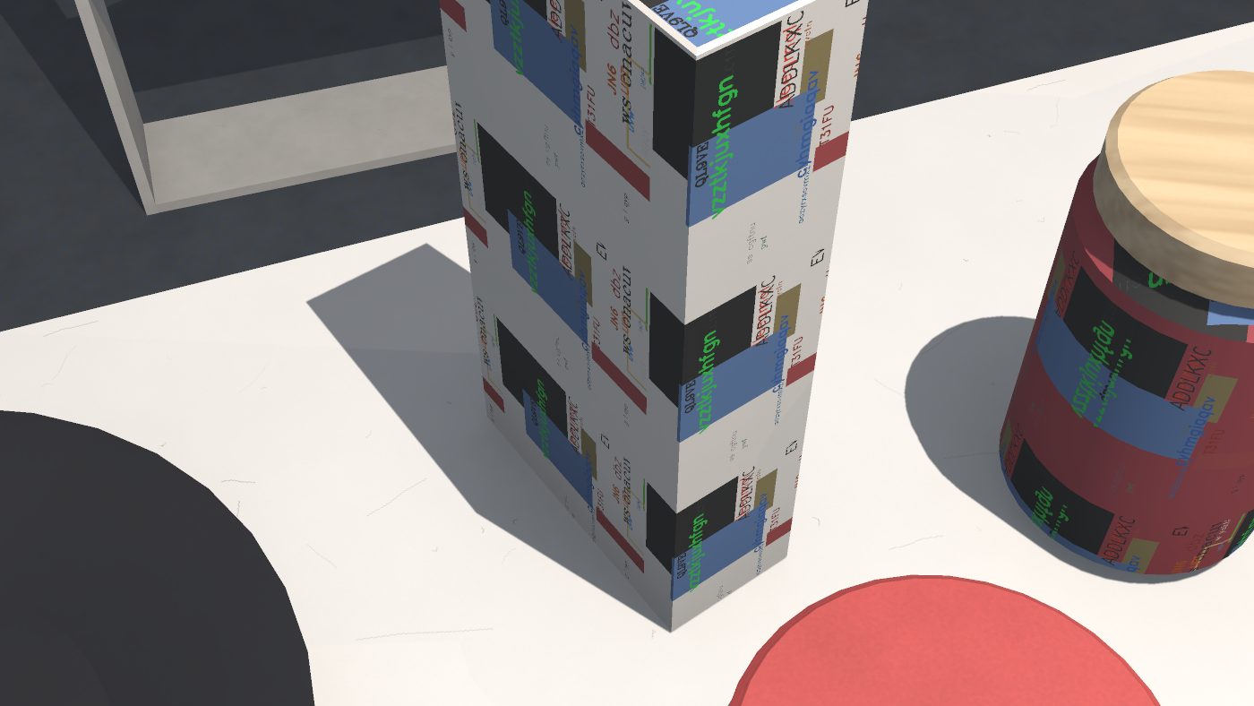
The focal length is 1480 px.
| the spot at pixel (x=769, y=192) depth value (inches) | 10.5 |
| the spot at pixel (x=452, y=202) distance from viewpoint (inches) | 69.7 |
| depth to the spot at pixel (x=755, y=469) (inches) | 13.1 |
| farther target (the spot at pixel (x=436, y=120), the spot at pixel (x=460, y=6)) | spot at pixel (x=436, y=120) |
